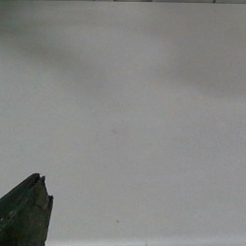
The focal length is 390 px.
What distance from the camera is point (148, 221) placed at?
27.2 centimetres

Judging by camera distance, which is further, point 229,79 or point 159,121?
point 229,79

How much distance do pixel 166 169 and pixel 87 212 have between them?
7.3 centimetres

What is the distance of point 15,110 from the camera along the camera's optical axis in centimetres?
39.4

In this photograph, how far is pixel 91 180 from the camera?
30.7 cm

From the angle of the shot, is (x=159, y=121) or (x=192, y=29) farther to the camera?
(x=192, y=29)

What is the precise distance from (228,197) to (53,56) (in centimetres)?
29.9

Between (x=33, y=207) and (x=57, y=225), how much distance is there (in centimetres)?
19.1

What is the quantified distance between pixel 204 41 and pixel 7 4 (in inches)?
14.02

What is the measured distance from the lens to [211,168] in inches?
12.33

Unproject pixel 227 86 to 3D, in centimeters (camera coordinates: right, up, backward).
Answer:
(11.6, 4.0, -42.1)

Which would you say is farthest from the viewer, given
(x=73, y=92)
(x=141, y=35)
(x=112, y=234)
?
(x=141, y=35)

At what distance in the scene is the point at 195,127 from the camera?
0.360 m

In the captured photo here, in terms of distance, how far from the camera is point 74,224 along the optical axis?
0.273m

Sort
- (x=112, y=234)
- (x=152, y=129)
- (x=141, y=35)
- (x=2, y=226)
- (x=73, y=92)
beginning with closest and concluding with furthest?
(x=2, y=226) → (x=112, y=234) → (x=152, y=129) → (x=73, y=92) → (x=141, y=35)

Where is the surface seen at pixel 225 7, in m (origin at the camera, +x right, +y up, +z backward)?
(0.178, 0.201, -0.651)

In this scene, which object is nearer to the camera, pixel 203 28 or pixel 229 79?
pixel 229 79

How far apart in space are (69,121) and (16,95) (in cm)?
8.0

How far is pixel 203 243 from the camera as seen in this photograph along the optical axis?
0.257m

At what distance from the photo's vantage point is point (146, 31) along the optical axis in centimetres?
56.5

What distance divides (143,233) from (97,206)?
0.042 m

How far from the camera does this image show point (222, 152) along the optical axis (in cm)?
32.8

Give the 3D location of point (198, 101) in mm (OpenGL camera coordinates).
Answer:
(79, 23, -398)
